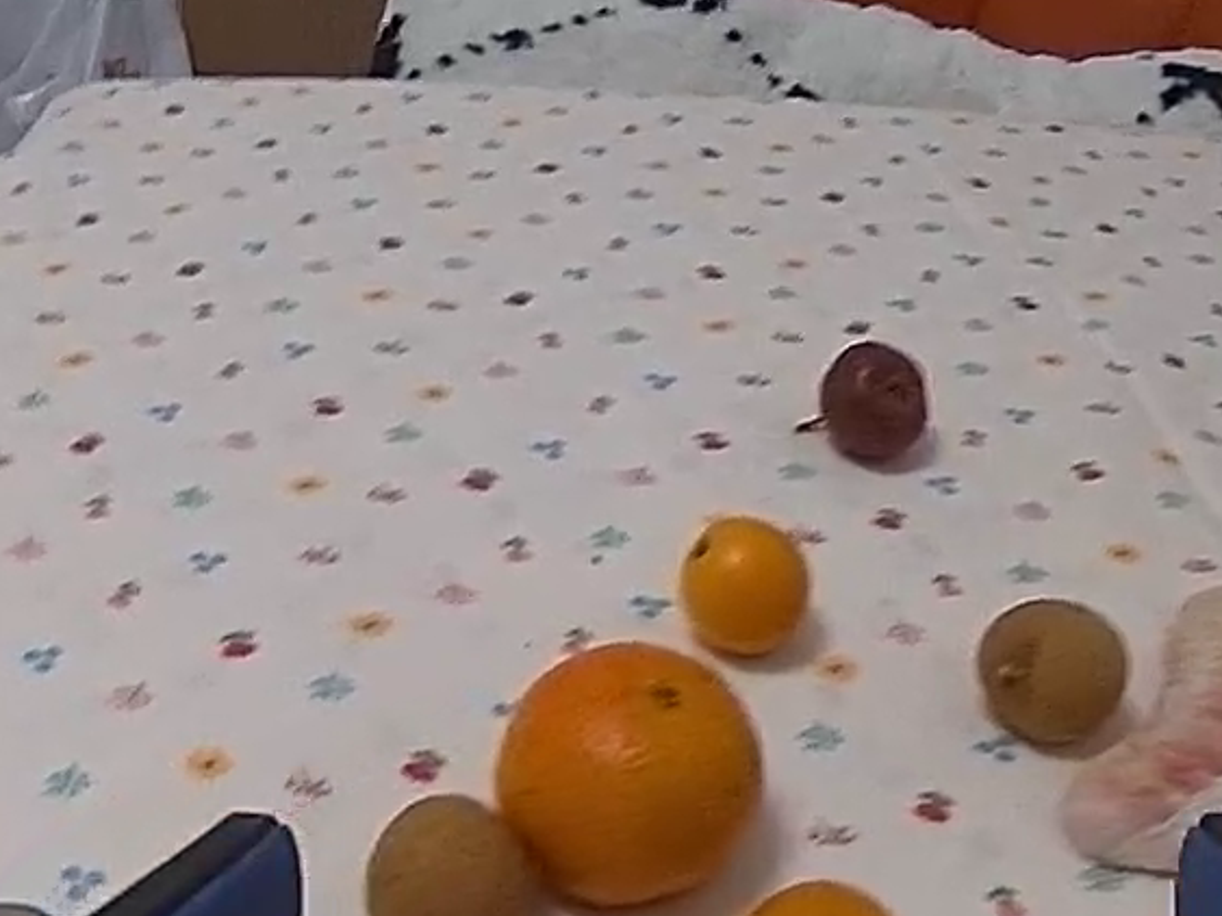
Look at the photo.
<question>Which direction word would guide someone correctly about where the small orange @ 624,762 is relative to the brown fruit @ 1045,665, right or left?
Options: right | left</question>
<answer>left</answer>
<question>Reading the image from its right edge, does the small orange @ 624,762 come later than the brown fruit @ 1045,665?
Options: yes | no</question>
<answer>yes</answer>
